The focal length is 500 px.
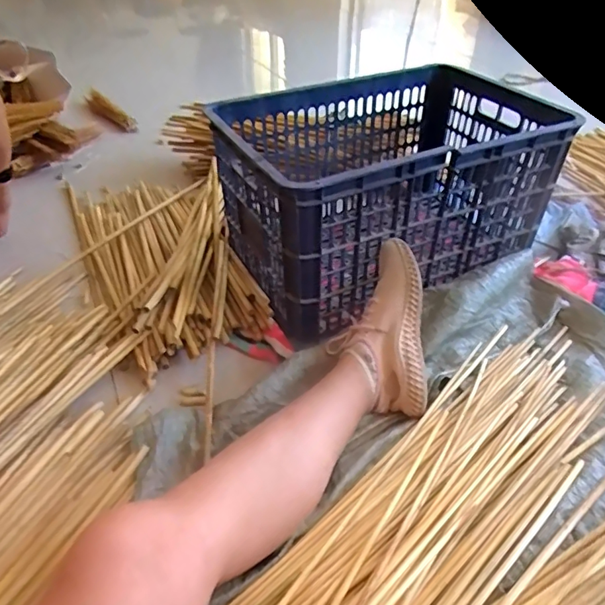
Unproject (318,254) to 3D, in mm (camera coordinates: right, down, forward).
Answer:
(21, -63, 665)

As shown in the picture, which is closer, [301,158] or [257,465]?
[257,465]

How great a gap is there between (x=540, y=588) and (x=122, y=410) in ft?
1.76

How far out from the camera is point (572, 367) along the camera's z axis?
27.83 inches

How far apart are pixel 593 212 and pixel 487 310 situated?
0.50m

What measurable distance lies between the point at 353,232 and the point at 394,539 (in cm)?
37.3

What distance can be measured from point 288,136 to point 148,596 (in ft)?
2.46

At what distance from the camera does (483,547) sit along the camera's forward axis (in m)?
0.50

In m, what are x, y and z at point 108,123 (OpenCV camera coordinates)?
(-0.573, -0.530, 1.494)

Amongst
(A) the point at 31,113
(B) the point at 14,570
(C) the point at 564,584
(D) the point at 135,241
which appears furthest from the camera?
(A) the point at 31,113

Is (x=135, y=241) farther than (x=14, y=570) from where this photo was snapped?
Yes

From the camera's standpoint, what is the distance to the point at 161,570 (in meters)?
0.39

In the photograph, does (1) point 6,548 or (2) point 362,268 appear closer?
(1) point 6,548

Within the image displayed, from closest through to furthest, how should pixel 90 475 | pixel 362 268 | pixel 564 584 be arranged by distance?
pixel 564 584 < pixel 90 475 < pixel 362 268

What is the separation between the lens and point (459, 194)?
0.72 meters

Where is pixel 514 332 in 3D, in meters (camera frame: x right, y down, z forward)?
(0.324, 0.046, 0.771)

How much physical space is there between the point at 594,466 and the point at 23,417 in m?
0.69

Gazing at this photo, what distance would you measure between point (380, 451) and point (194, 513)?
0.26 meters

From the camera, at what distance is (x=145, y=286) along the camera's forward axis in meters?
0.83

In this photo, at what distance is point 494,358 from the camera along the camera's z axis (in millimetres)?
732

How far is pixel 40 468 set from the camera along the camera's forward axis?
0.62m

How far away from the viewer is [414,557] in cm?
49.8

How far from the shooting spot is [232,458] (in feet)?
1.70
